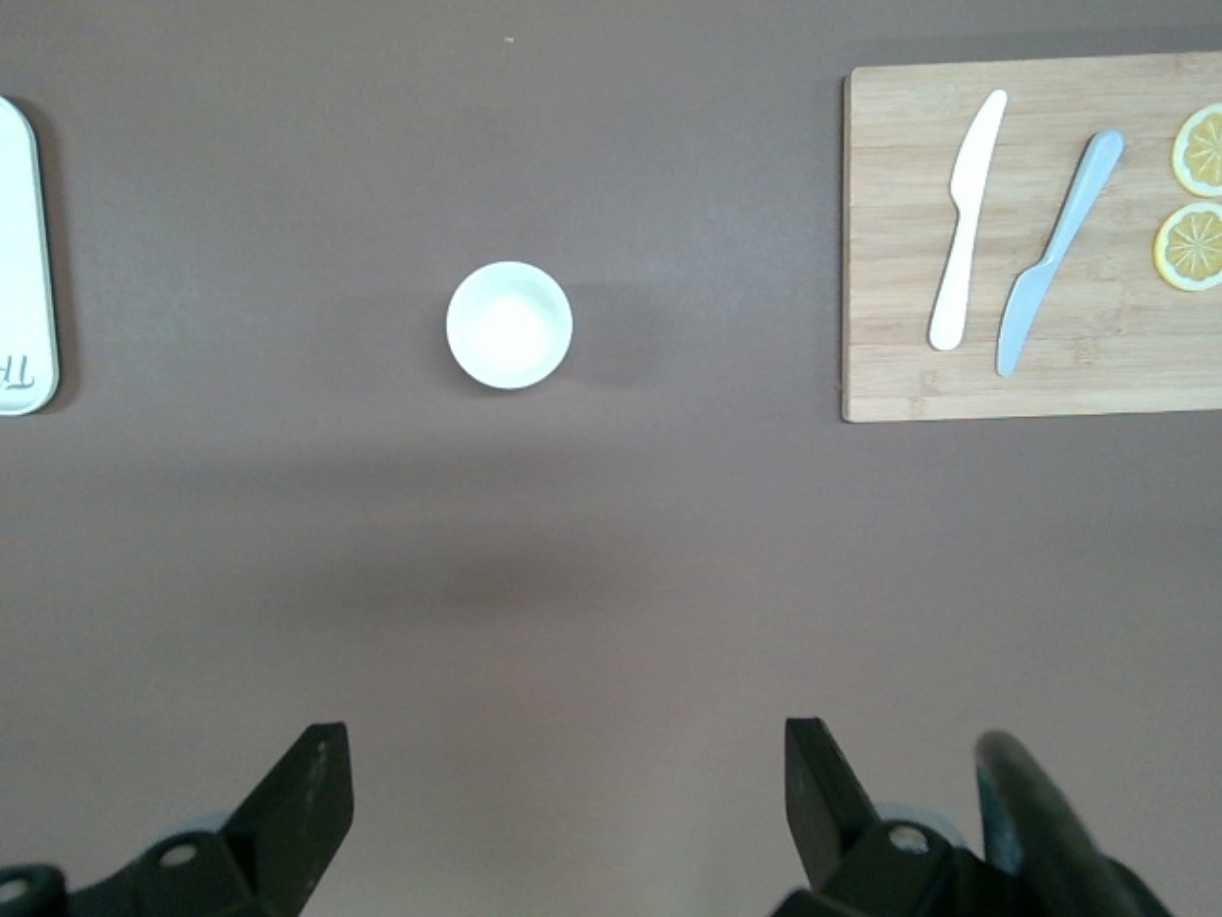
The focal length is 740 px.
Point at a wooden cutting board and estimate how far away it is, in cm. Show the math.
Location: (1121, 342)
Edge pixels: (1027, 62), (1038, 413)
Span in the image = √((1038 − 1027)² + (413 − 62)²) = 351 px
Real span ≈ 23.6 cm
Distance = focal length × real span / span in the image = 740 × 23.6 / 351 = 49.8 cm
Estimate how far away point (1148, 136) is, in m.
0.493
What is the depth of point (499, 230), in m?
0.517
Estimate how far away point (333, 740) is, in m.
0.140
